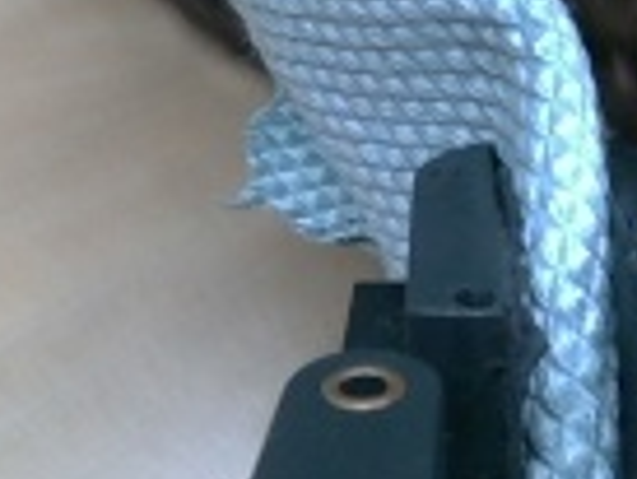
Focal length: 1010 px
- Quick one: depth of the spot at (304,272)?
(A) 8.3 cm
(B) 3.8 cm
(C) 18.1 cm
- (C)
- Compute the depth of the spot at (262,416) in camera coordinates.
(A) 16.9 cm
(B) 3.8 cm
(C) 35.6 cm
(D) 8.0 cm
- (A)
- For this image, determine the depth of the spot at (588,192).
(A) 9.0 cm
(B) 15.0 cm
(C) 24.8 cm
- (A)
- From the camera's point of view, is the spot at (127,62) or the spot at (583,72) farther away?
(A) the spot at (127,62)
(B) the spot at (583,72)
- (A)
